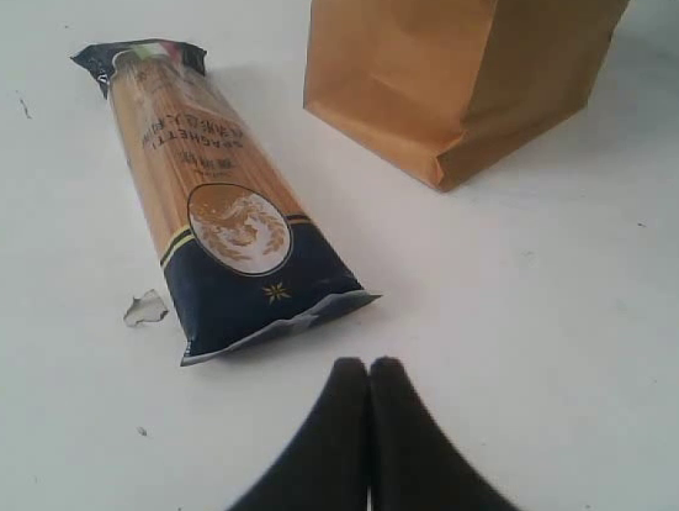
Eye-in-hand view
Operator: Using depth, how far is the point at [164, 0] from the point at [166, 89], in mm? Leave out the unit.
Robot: 255
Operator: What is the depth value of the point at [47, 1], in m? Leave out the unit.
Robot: 0.554
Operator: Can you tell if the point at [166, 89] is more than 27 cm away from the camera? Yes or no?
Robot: yes
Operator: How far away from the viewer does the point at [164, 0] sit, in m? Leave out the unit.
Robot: 0.590
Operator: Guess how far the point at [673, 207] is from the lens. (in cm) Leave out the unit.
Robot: 42.8
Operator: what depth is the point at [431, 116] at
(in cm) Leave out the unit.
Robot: 38.9
